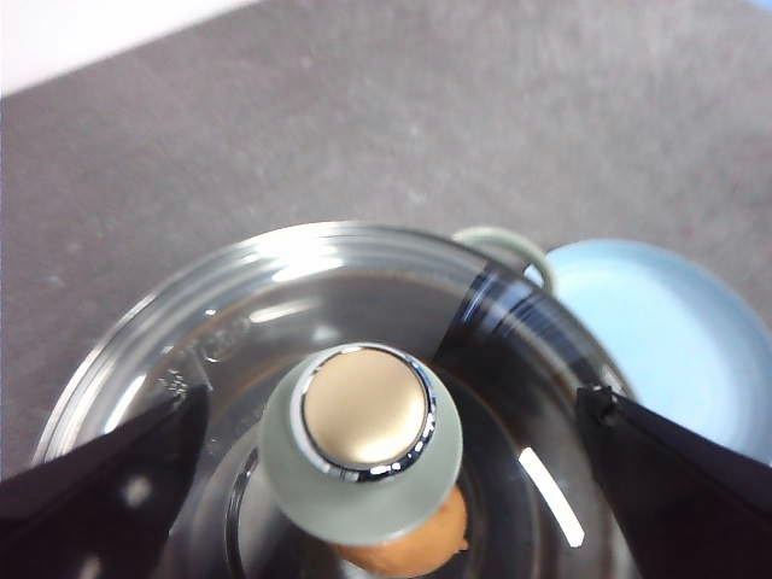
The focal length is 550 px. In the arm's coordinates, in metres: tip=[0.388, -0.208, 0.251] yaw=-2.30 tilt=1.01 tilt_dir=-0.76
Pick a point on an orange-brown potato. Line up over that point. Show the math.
Orange-brown potato: at (416, 554)
Spot straight below the gripper: (388, 466)
Gap right in the image ≈ 0.015 m
Gap up in the image ≈ -0.004 m
Image right, in the arm's axes = (cos(yaw), sin(yaw)) = (cos(-2.30), sin(-2.30)) = (-0.666, -0.746)
Image up, in the arm's axes = (-sin(yaw), cos(yaw)) = (0.746, -0.666)
Move = gap right × image right + gap up × image up = 0.015 × (-0.666, -0.746) + (-0.004) × (0.746, -0.666) = (-0.013, -0.009) m
Goal = tip + move = (0.388, -0.208) + (-0.013, -0.009) = (0.375, -0.217) m
Length of the move = √((-0.013)² + (-0.009)²) = 0.016 m
Already lined up (within 0.02 m)? 0.016 < 0.02, so yes
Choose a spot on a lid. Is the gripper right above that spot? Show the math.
Lid: at (291, 294)
Spot straight below the gripper: (388, 466)
Gap right in the image ≈ -0.049 m
Gap up in the image ≈ 0.110 m
Image right, in the arm's axes = (cos(yaw), sin(yaw)) = (cos(-2.30), sin(-2.30)) = (-0.666, -0.746)
Image up, in the arm's axes = (-sin(yaw), cos(yaw)) = (0.746, -0.666)
Move = gap right × image right + gap up × image up = -0.049 × (-0.666, -0.746) + 0.110 × (0.746, -0.666) = (0.115, -0.037) m
Goal = tip + move = (0.388, -0.208) + (0.115, -0.037) = (0.503, -0.245) m
Length of the move = √(0.115² + (-0.037)²) = 0.121 m
Lined up (within 0.02 m)? 0.121 ≥ 0.02, so no
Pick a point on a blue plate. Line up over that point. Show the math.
Blue plate: at (688, 343)
Spot straight below the gripper: (388, 466)
Gap right in the image ≈ 0.237 m
Gap up in the image ≈ 0.163 m
Image right, in the arm's axes = (cos(yaw), sin(yaw)) = (cos(-2.30), sin(-2.30)) = (-0.666, -0.746)
Image up, in the arm's axes = (-sin(yaw), cos(yaw)) = (0.746, -0.666)
Move = gap right × image right + gap up × image up = 0.237 × (-0.666, -0.746) + 0.163 × (0.746, -0.666) = (-0.036, -0.285) m
Goal = tip + move = (0.388, -0.208) + (-0.036, -0.285) = (0.352, -0.493) m
Length of the move = √((-0.036)² + (-0.285)²) = 0.287 m
Already lined up (within 0.02 m)? 0.287 ≥ 0.02, so no
